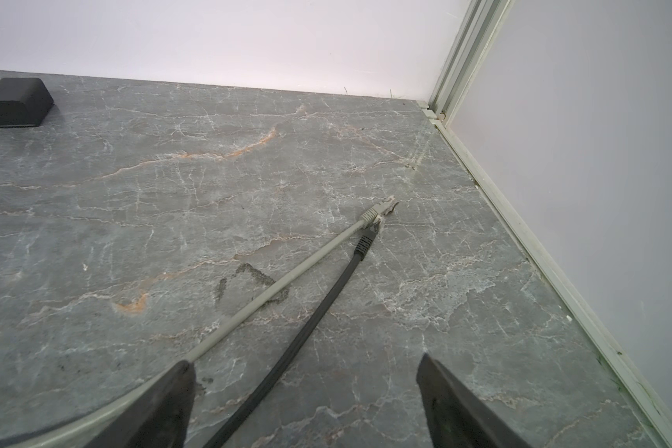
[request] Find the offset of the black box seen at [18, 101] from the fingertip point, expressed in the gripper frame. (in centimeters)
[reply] Left 27.1 cm; up 7.3 cm; forward 21.3 cm
